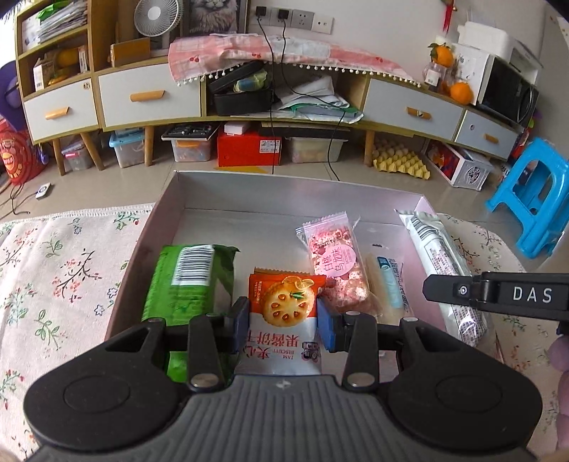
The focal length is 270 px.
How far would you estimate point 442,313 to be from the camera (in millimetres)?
161

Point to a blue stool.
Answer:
(533, 198)

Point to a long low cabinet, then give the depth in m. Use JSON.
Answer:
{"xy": [149, 95], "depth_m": 0.675}

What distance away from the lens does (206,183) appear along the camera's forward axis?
0.757 feet

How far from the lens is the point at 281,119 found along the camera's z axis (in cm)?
80.8

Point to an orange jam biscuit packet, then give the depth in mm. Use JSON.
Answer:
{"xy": [284, 313], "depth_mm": 157}

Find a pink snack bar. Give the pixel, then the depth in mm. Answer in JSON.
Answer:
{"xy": [336, 263], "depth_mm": 187}

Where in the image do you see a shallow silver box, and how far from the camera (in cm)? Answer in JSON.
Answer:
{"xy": [199, 198], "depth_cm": 23.9}

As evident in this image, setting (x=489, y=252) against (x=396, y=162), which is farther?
(x=396, y=162)

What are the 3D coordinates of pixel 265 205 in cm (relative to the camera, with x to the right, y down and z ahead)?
(-1.6, -3.4, 25.2)

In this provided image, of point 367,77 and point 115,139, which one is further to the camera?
point 115,139

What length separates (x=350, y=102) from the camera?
0.877 meters

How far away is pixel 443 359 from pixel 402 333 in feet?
0.080

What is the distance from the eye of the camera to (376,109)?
82.0cm

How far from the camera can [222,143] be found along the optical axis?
857 mm

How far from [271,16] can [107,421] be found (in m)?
1.134

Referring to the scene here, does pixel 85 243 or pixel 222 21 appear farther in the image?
pixel 222 21

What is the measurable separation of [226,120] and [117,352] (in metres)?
0.945

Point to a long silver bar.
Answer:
(437,256)

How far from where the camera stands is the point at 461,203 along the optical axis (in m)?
0.967

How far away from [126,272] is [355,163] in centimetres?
104.3

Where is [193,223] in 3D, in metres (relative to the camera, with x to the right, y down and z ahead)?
(-0.082, -0.017, 0.236)

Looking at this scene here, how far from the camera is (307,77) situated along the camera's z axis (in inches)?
31.82
